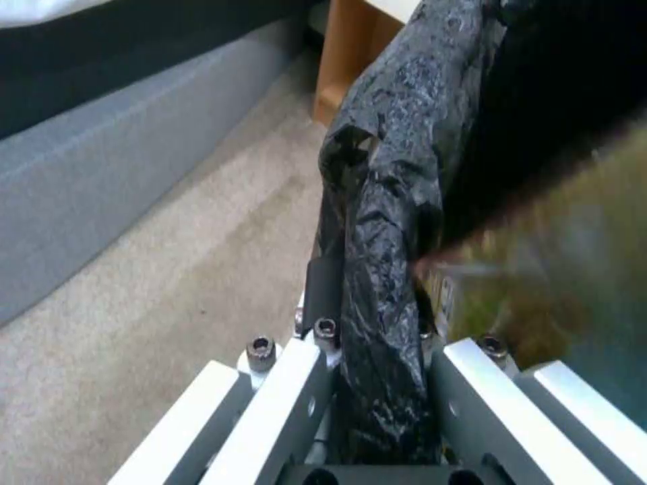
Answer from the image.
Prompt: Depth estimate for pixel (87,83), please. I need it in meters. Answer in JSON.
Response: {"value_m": 0.460}

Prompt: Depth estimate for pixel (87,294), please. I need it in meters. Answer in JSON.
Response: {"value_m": 0.527}

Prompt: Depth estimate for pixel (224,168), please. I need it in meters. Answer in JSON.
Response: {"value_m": 0.759}

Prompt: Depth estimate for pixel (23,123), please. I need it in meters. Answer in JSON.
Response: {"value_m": 0.414}

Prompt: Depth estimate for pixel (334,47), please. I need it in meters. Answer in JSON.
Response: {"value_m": 0.865}

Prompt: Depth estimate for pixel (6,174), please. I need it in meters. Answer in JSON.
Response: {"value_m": 0.398}

